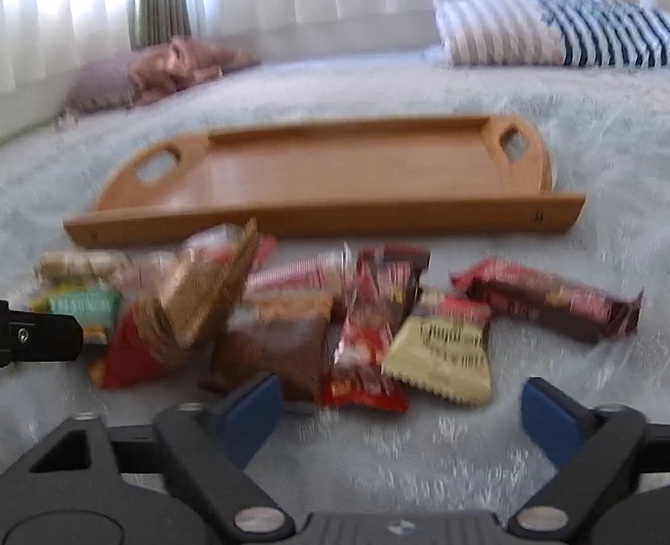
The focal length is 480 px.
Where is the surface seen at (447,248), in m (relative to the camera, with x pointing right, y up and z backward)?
(0.064, 0.014, -0.273)

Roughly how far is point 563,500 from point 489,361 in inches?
5.09

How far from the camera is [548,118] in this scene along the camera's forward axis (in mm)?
457

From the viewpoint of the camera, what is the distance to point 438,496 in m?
0.133

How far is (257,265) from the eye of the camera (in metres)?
0.272

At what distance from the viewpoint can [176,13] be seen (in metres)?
1.578

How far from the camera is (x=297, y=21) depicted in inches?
64.10

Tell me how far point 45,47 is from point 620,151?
1459mm

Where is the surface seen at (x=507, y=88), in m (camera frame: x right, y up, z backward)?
(0.304, 0.335, -0.796)

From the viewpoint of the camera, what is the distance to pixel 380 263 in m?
0.226

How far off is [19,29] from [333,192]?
126.2cm

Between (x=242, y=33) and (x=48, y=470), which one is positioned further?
(x=242, y=33)

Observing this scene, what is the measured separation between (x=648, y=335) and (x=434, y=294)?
9.7cm

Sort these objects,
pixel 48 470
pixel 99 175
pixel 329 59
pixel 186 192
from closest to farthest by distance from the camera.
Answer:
pixel 48 470 < pixel 186 192 < pixel 99 175 < pixel 329 59

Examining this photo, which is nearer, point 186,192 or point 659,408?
point 659,408

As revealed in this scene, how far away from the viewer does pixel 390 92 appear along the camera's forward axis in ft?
2.652

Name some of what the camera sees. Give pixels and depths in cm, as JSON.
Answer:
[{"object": "snack packets", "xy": [344, 331], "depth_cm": 19.3}]

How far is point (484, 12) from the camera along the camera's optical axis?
1137 mm
